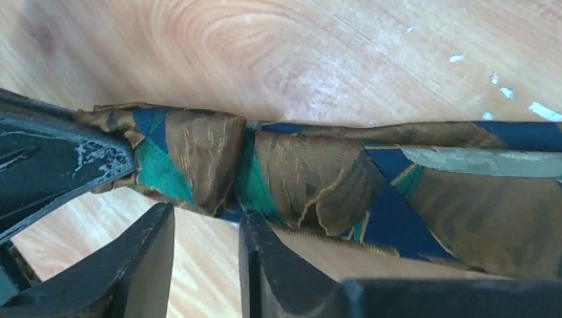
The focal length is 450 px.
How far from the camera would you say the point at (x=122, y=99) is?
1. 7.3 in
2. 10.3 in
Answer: 1
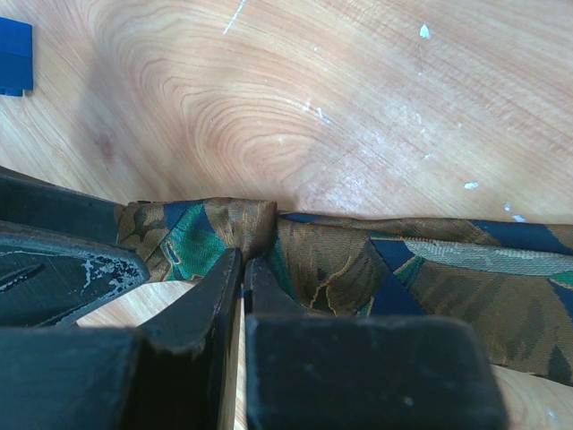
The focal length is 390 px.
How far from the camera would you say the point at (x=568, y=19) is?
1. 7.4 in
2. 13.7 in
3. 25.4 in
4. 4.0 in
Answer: 4
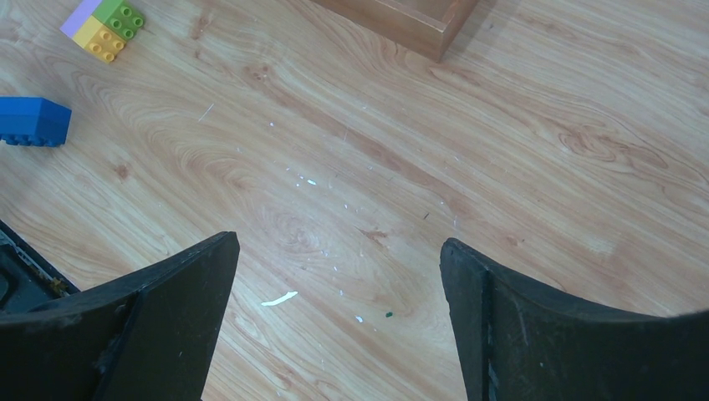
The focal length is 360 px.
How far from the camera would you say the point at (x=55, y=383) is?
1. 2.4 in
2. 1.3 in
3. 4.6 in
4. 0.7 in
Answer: 1
